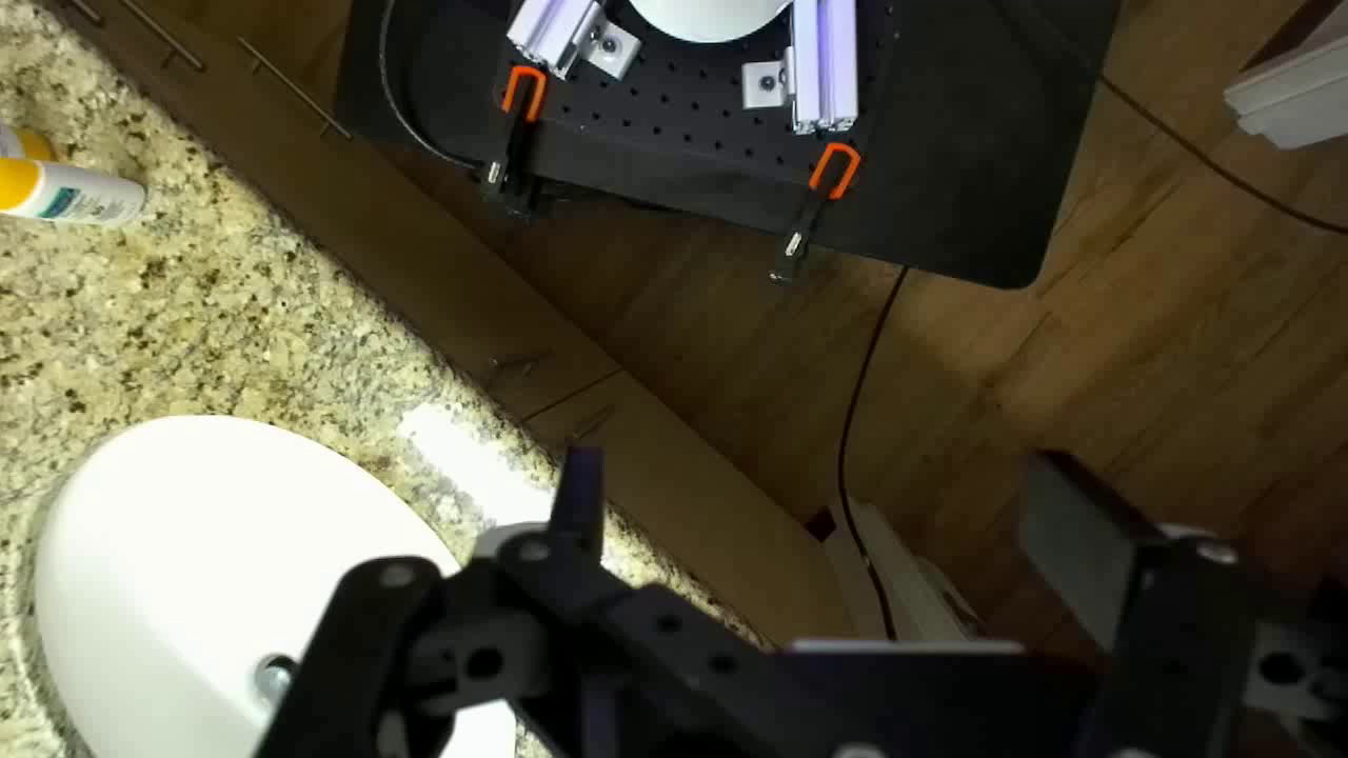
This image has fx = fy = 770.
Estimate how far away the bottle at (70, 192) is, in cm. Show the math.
Real size ~ 3.6 cm
Endpoints: (67, 221), (74, 167)
Size in the image = sqrt((74 - 67)**2 + (221 - 167)**2) = 54 px
Distance = focal length * real size / size in the image = 770 * 3.6 / 54 = 51.3 cm
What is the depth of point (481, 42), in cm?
62.6
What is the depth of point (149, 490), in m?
0.578
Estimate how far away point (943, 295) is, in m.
1.458
